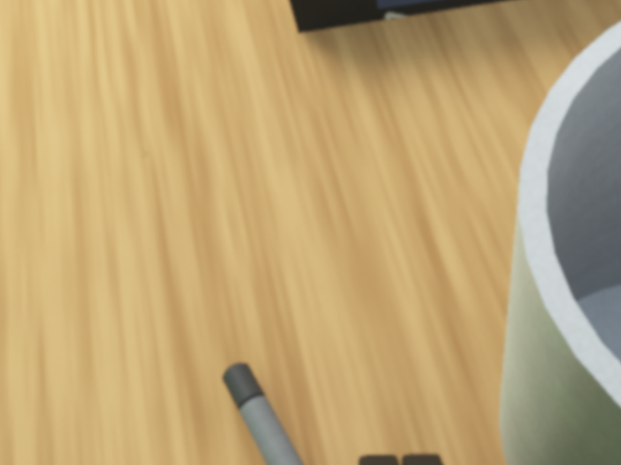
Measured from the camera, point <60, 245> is 20.7 cm away.
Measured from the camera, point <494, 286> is 17.5 cm away.
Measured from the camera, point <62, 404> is 18.2 cm away.
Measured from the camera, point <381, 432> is 16.3 cm away.
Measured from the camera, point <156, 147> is 21.9 cm away.
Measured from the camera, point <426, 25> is 22.2 cm away.
